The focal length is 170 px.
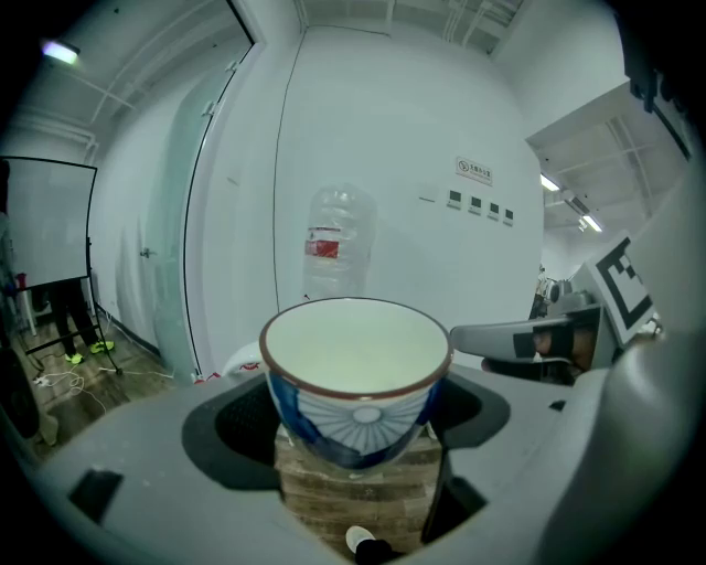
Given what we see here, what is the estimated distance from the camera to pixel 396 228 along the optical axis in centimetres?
76.9

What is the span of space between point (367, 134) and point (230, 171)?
0.709 meters

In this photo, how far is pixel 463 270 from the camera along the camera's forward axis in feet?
2.648

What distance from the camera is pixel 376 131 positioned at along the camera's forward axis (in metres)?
0.679

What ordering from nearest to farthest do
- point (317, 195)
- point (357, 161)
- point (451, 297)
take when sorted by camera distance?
point (317, 195) < point (357, 161) < point (451, 297)

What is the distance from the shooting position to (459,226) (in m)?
0.771

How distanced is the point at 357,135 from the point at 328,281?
0.764 m

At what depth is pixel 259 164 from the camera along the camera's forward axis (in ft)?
2.229

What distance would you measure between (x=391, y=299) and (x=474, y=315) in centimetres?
53.8

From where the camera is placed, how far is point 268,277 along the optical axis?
0.775 meters

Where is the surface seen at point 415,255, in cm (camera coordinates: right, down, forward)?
(30.7, -13.8, 79.1)

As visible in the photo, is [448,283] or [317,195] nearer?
[317,195]

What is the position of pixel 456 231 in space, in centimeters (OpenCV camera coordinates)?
(54.0, -27.5, 77.4)

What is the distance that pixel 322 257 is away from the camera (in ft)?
1.813

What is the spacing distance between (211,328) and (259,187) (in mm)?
744

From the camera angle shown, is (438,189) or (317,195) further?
(438,189)

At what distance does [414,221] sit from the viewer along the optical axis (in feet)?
2.508

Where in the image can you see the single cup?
(355, 381)
